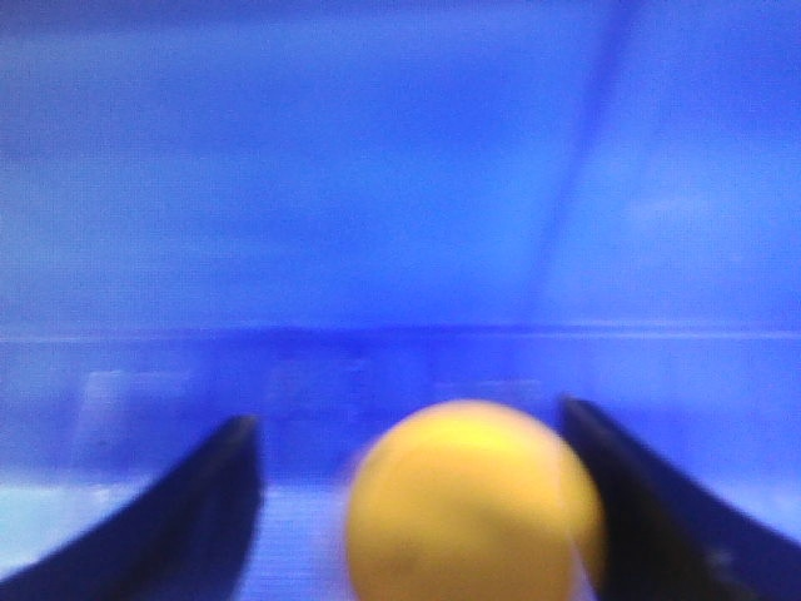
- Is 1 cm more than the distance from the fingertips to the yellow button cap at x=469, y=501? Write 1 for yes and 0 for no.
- 0
